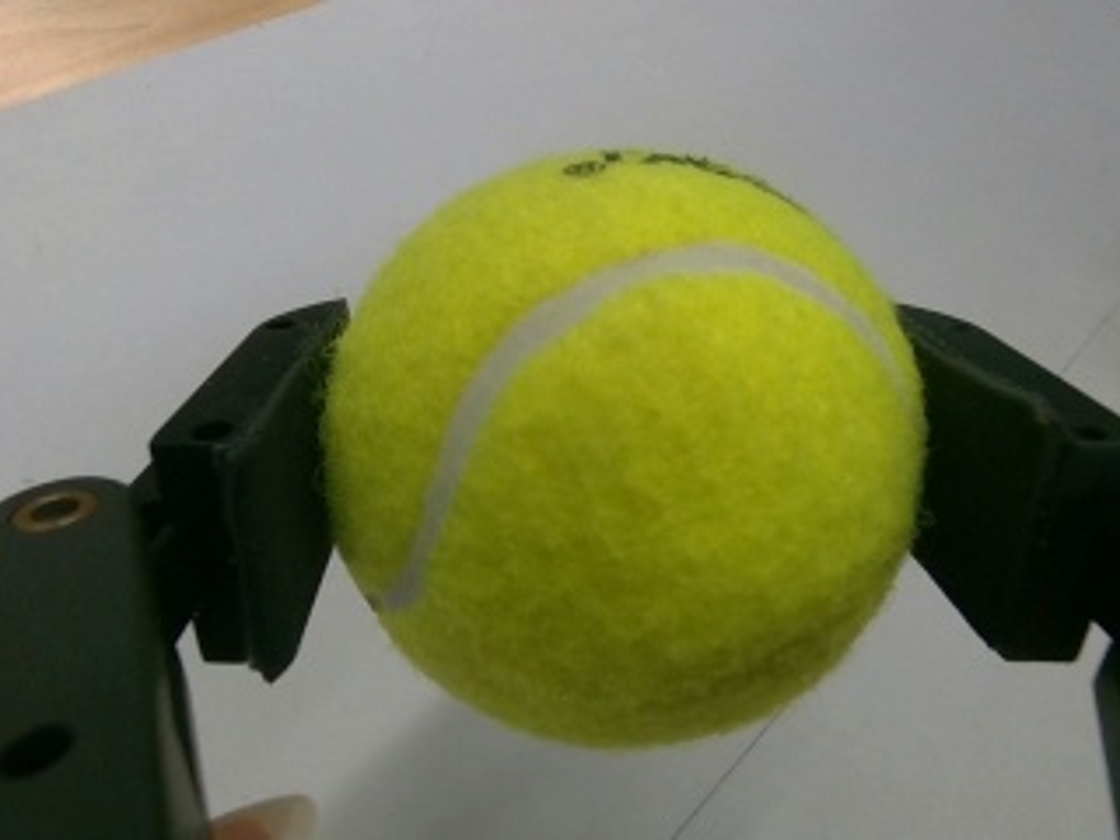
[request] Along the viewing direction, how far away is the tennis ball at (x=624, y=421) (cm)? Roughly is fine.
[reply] The tennis ball at (x=624, y=421) lies at roughly 7 centimetres from the camera.
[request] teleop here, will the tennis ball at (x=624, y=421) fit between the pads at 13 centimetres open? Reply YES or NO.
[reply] YES.
